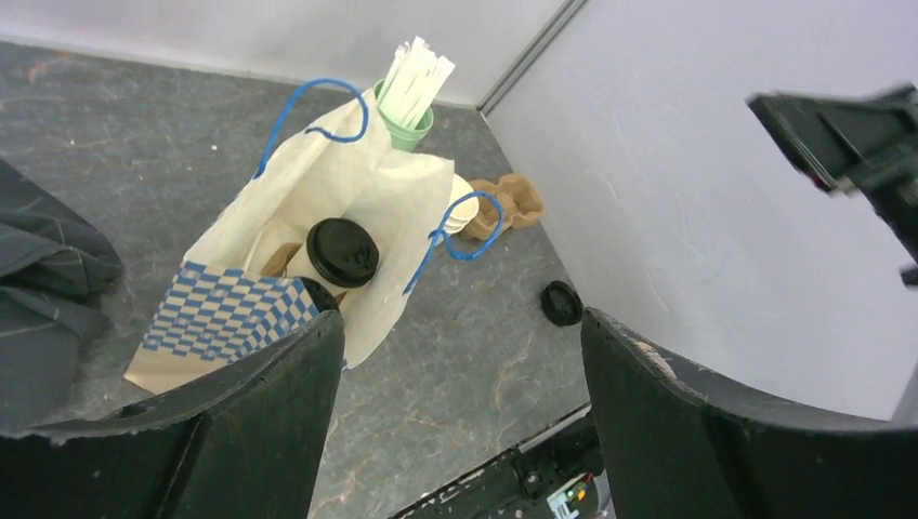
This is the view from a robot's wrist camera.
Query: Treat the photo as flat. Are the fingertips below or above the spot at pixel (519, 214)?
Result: Below.
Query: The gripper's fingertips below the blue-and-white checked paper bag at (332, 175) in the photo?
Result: Yes.
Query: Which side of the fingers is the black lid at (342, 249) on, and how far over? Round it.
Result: 14cm left.
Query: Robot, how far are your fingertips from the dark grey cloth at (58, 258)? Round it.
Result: 43cm.
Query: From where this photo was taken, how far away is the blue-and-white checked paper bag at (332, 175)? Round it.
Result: 53cm.
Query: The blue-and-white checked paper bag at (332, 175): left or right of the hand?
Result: Left.
